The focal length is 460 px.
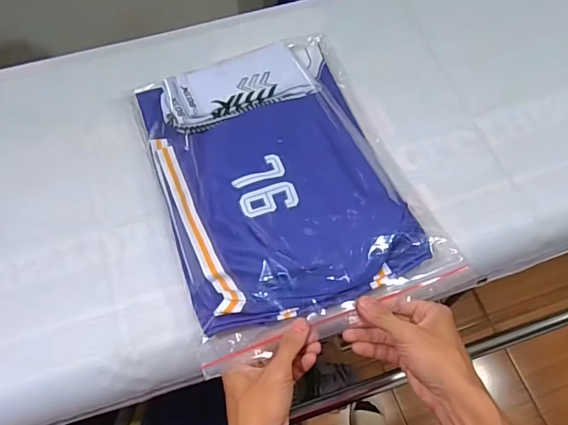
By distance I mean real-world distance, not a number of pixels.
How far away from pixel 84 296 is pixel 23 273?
7.6 cm

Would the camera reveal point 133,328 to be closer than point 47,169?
Yes

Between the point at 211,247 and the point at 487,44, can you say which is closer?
the point at 211,247

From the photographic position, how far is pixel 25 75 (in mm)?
637

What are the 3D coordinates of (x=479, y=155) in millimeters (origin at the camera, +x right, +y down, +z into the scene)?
(242, -70, 572)

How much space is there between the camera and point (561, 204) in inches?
21.44

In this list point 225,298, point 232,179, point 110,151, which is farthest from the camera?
point 110,151

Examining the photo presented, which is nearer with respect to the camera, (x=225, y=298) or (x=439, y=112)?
(x=225, y=298)

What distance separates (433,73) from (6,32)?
1.370m

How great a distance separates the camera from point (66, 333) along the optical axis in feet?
1.598

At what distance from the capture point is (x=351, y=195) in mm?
523

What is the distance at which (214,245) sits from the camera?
49.9 centimetres

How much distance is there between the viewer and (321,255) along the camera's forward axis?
18.96 inches

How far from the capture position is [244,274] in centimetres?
47.7

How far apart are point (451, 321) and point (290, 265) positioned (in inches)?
6.62

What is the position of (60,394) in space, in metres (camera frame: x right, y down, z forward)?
(-0.228, 0.187, 0.469)

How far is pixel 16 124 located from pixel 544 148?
67.1cm

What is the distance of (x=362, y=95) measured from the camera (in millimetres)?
623

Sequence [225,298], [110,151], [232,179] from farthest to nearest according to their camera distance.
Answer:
1. [110,151]
2. [232,179]
3. [225,298]

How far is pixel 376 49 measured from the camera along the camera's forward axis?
64.5 cm

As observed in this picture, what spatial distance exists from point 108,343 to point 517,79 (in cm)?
60.4

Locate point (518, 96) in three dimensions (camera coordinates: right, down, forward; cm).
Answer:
(31.2, -15.2, 61.9)

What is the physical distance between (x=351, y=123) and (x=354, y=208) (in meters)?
0.131
